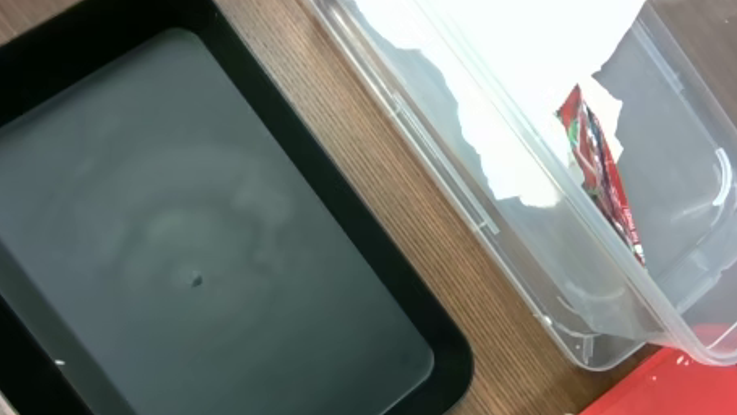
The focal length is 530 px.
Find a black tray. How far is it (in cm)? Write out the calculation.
Pixel: (138, 242)
Endpoints: (2, 389), (321, 149)
Size in pixels = √((321 - 2)² + (389 - 149)²) = 399 px
Actual size ≈ 20.7 cm
Depth = focal length · actual size / size in pixels = 530 · 20.7 / 399 = 27.5 cm
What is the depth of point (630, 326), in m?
0.279
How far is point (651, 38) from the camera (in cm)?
35.2
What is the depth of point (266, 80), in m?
0.299
